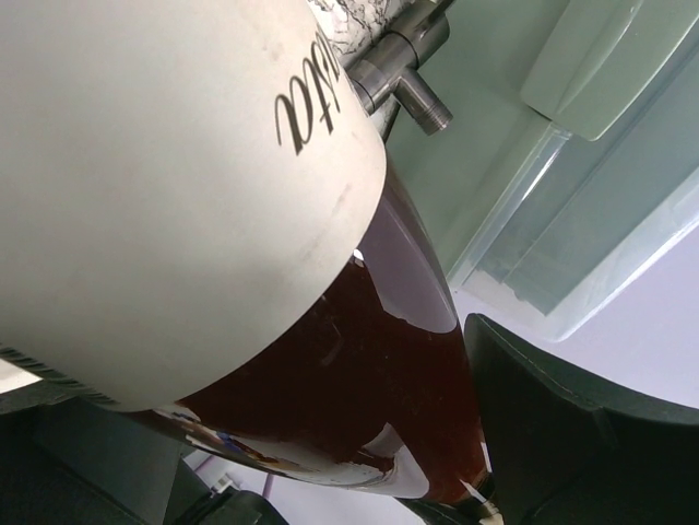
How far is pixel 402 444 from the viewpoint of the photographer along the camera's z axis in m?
0.106

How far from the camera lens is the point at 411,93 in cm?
25.5

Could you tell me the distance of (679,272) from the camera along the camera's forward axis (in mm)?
477

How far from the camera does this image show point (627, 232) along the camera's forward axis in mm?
289

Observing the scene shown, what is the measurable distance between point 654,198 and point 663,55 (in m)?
0.095

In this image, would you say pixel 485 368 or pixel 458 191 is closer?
pixel 485 368

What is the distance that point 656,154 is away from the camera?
262 millimetres

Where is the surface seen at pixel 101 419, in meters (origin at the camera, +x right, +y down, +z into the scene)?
(-0.052, 0.031, 0.087)

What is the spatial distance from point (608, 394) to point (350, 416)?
50 mm

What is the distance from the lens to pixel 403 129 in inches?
13.31

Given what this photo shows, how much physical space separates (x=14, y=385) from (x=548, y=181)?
33.3 centimetres

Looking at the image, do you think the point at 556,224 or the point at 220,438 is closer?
the point at 220,438

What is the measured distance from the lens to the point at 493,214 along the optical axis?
12.13 inches

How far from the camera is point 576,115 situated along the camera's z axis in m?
0.243

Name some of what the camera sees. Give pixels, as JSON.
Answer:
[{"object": "bottle", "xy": [371, 383]}, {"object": "white label", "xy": [164, 164]}]

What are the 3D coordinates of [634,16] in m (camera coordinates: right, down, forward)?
(0.139, -0.124, 0.210)

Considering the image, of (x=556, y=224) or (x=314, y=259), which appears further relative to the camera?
(x=556, y=224)

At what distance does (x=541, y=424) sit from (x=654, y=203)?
9.99 inches
